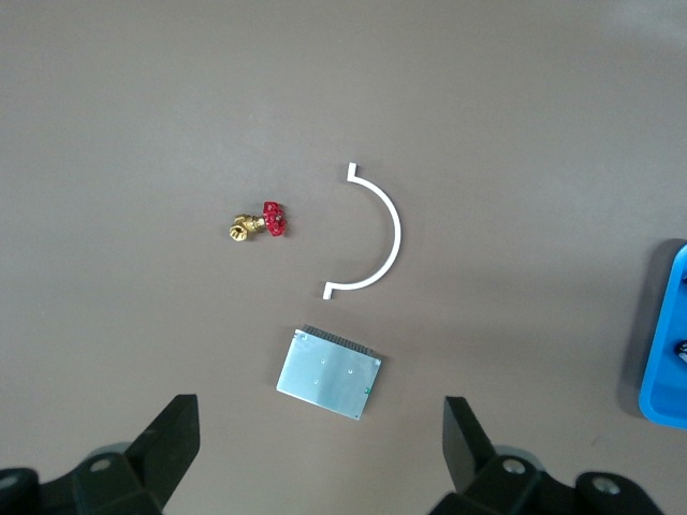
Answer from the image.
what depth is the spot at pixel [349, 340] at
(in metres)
Approximately 0.627 m.

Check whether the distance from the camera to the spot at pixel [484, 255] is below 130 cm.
Yes

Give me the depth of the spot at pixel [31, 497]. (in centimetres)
The camera is 9.8 cm from the spot at pixel [31, 497].

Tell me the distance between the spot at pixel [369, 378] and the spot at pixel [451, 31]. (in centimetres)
Around 49.6 cm.

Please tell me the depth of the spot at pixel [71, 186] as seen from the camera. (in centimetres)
Maybe 63.3 cm.

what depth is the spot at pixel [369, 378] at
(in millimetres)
It's about 594 mm away.

